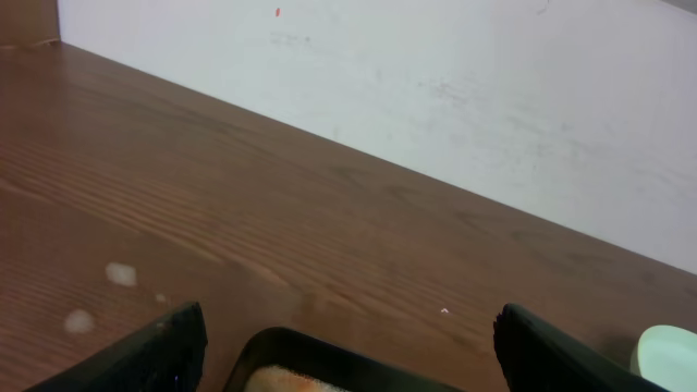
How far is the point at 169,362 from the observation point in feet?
0.25

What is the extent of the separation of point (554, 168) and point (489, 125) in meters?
0.13

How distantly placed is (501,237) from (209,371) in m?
0.43

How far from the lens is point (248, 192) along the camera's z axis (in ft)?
1.35

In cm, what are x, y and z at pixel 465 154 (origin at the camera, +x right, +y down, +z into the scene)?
(18.9, -7.1, 58.1)

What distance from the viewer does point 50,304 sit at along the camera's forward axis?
0.23 m

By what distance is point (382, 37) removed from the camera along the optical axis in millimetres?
509

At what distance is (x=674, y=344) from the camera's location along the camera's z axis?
37.1cm

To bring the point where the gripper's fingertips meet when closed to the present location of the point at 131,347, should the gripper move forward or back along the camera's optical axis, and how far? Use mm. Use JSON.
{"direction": "back", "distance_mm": 29}

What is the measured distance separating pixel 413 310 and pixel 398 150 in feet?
1.03

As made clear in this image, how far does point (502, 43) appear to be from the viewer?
49.4 centimetres

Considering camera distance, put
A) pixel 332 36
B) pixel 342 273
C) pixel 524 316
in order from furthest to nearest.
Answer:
pixel 332 36
pixel 342 273
pixel 524 316

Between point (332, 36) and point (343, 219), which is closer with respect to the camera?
point (343, 219)

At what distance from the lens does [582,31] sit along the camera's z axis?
1.560ft

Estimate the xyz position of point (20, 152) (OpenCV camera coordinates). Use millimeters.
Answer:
(-324, -43, 343)

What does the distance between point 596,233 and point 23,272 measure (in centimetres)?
76.8

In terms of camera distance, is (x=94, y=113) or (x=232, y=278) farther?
(x=94, y=113)

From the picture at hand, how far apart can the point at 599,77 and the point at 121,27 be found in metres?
0.72

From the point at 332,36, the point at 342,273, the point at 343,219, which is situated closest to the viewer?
the point at 342,273

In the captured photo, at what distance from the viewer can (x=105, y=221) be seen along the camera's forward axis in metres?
0.31

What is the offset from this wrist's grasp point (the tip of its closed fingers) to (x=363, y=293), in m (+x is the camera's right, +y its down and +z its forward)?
(0.013, 0.058, 0.242)

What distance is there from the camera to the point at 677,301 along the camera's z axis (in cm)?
53.1

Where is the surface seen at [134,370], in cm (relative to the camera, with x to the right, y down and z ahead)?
(-4.0, 3.2, 6.5)

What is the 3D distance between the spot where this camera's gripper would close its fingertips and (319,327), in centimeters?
21.0

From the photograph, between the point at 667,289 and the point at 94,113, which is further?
the point at 667,289

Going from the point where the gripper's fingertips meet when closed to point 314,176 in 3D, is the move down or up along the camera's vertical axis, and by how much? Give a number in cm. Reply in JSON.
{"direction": "up", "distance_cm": 6.2}

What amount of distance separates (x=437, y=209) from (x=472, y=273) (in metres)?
0.13
